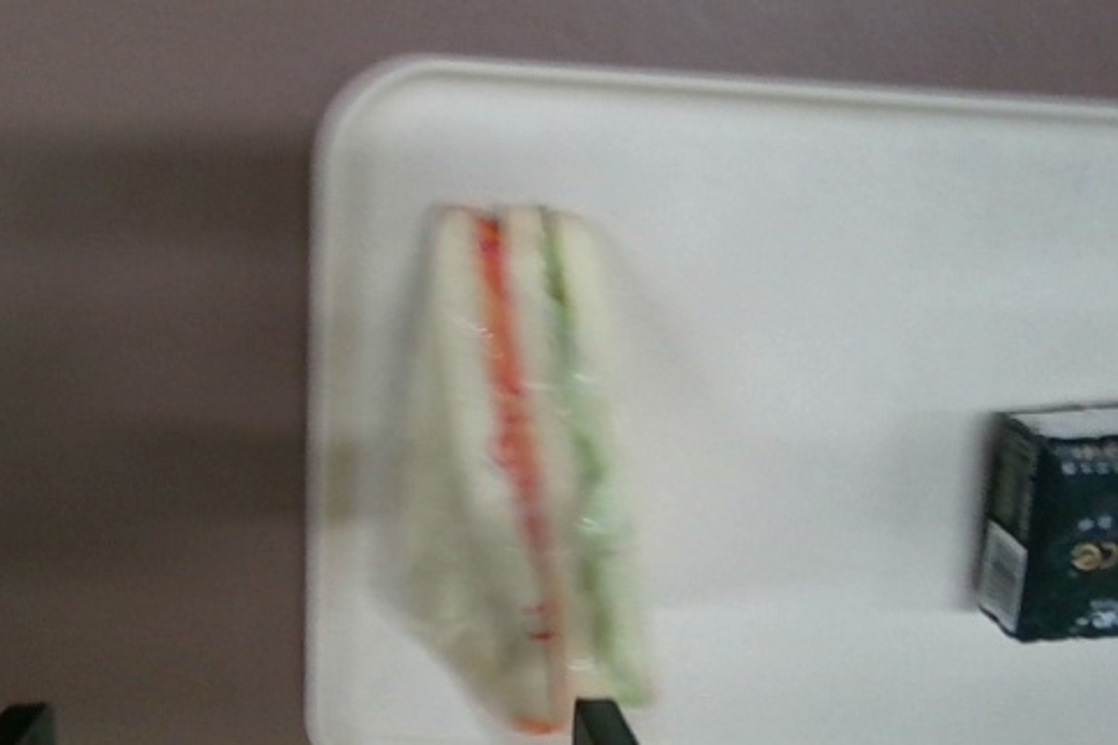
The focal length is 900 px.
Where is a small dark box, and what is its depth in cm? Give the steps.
Pixel: (1082, 519)
Edge pixels: (1074, 406), (1074, 639)
Span in pixels = 639 - 406 = 233 px
Physical span ~ 7.7 cm
Distance from the camera = focal length * physical span / span in pixels = 900 * 7.7 / 233 = 29.7 cm
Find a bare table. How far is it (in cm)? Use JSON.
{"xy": [45, 72], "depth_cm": 28.3}
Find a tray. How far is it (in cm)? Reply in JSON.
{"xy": [806, 211], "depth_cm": 28.2}
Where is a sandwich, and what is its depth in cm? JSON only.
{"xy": [526, 475], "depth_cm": 29.8}
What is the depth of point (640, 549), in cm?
31.8
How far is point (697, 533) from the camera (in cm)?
31.5
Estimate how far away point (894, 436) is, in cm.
30.1
